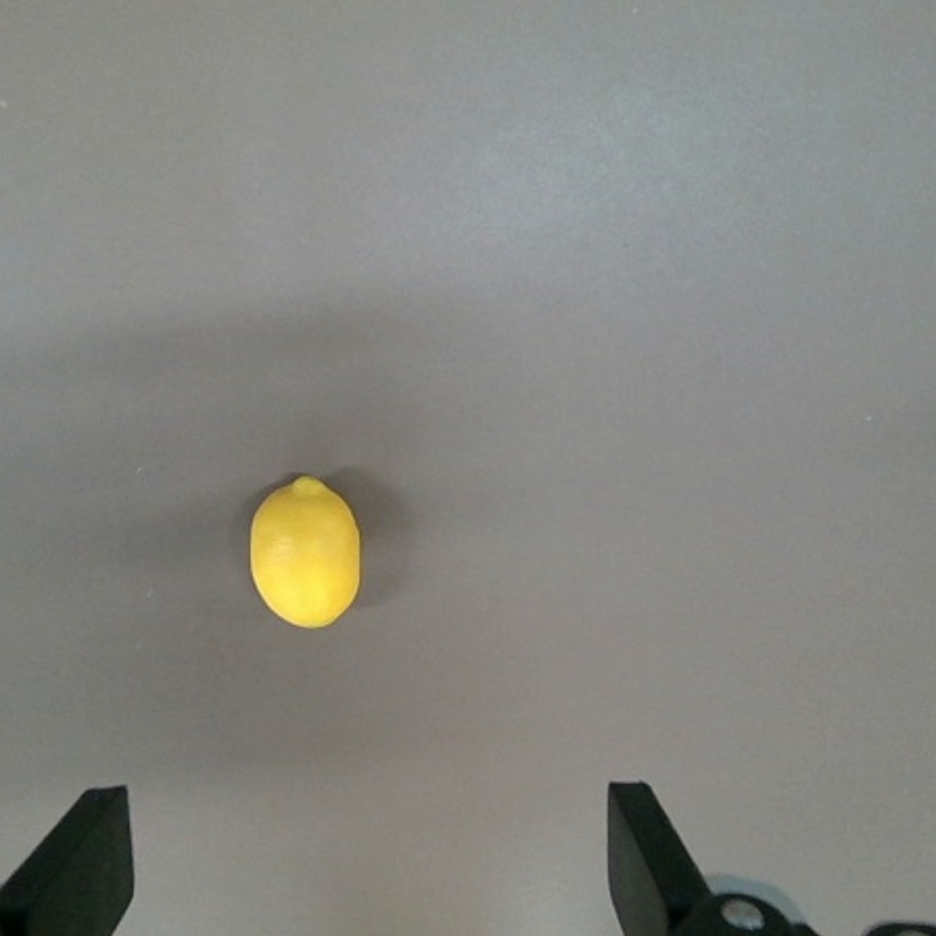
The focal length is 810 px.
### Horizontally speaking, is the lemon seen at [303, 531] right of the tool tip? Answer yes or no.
No.

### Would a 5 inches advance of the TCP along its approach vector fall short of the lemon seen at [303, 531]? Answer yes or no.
Yes.

